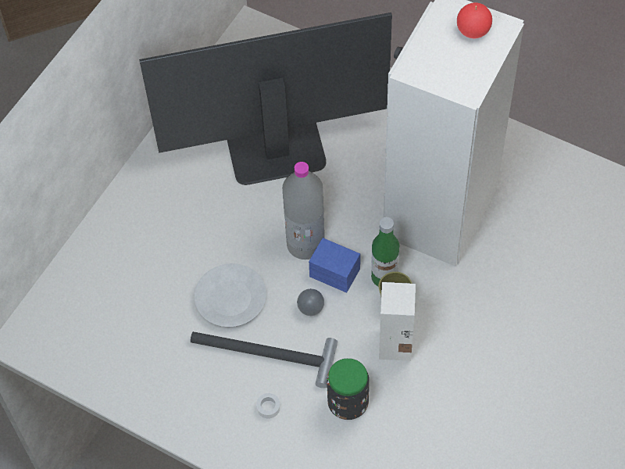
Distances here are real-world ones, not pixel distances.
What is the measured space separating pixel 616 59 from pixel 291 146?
1645 mm

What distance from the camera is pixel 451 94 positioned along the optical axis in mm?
2646

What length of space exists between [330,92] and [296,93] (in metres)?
0.08

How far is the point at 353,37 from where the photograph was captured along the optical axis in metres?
3.01

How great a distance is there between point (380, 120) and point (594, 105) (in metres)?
1.31

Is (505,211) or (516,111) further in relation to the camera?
(516,111)

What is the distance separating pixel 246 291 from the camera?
311.5cm

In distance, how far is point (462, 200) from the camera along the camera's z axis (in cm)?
290.4

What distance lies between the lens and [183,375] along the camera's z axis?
3.02m

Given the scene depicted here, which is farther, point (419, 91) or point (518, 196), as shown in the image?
point (518, 196)

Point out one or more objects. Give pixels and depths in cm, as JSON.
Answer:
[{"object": "jar", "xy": [348, 388], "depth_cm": 284.3}, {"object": "ball", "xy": [310, 302], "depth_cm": 303.5}]

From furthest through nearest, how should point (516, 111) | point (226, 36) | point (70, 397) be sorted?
point (516, 111)
point (226, 36)
point (70, 397)

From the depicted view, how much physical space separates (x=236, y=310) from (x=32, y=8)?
2008mm

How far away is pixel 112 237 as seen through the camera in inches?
126.05

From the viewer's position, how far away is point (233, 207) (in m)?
3.23

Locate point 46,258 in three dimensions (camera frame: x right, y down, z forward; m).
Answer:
(-0.604, 0.054, 3.142)

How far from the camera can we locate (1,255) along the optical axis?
294.3cm

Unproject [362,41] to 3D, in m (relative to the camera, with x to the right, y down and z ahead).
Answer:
(0.109, -0.424, 3.031)
